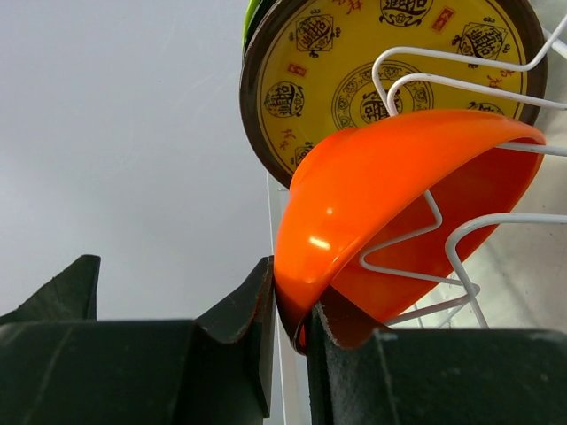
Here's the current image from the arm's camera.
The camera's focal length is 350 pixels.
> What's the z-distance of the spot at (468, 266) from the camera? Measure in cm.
22.5cm
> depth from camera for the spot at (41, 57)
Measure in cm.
43.9cm
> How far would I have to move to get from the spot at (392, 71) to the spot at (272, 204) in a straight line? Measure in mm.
171mm
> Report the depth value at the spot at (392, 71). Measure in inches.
7.0in
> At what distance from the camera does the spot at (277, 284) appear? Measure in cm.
11.4cm
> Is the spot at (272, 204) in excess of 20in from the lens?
No
